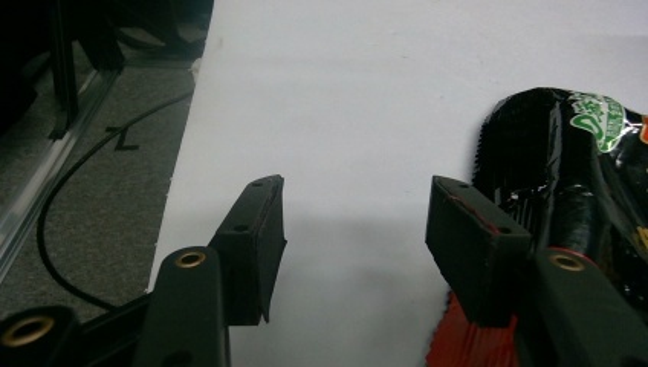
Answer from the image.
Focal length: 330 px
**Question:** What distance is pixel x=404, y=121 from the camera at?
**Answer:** 16.5 centimetres

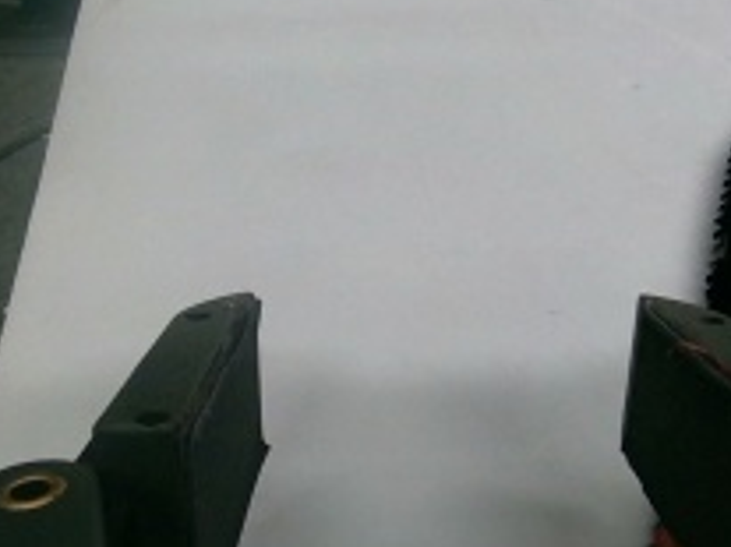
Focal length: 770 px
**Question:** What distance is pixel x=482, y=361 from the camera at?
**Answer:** 13.1 centimetres

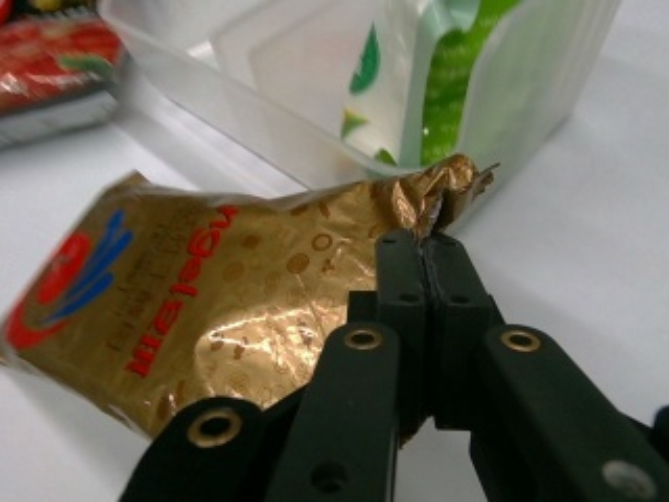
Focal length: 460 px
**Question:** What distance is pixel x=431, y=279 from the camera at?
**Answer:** 9.0 centimetres

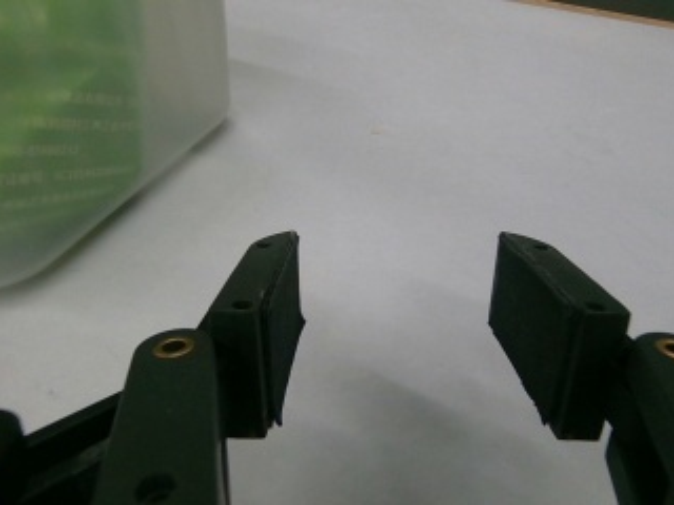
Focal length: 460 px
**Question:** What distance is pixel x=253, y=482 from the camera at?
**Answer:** 10.9 centimetres

